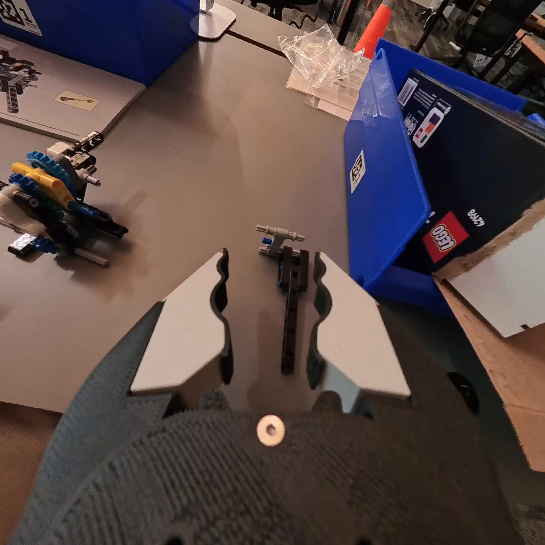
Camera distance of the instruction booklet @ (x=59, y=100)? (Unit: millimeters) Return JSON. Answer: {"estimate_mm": 233}
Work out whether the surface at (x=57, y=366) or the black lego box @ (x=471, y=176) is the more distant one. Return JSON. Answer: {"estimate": "black lego box @ (x=471, y=176)"}
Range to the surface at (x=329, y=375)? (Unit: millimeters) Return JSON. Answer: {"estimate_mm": 70}
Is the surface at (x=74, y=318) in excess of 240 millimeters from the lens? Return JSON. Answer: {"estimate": false}
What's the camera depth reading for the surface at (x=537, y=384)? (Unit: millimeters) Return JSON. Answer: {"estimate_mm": 130}
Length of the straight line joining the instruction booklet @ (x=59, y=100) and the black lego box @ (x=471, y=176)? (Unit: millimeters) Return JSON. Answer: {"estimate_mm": 381}
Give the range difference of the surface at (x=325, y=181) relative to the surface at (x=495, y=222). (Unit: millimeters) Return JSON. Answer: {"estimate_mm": 144}
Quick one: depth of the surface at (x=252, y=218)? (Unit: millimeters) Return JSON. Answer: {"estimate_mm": 228}
